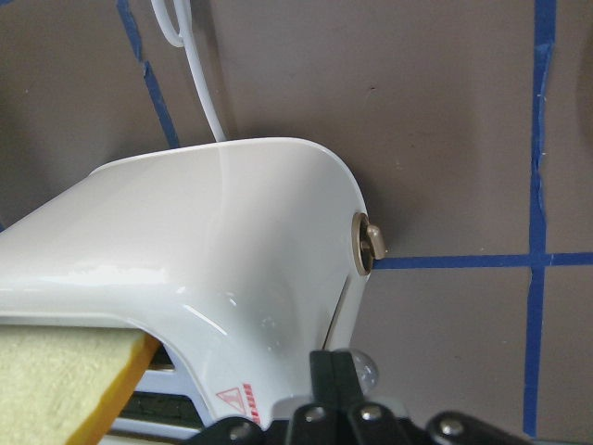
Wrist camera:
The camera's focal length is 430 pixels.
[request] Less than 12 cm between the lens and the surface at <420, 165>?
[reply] no
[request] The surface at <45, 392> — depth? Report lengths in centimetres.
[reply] roughly 18.4 cm
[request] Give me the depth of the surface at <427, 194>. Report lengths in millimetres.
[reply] roughly 284 mm
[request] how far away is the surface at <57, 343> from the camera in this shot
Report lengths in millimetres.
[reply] roughly 207 mm
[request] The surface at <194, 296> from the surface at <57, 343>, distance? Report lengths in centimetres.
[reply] roughly 9.4 cm
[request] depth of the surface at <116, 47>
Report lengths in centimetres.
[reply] roughly 29.7 cm
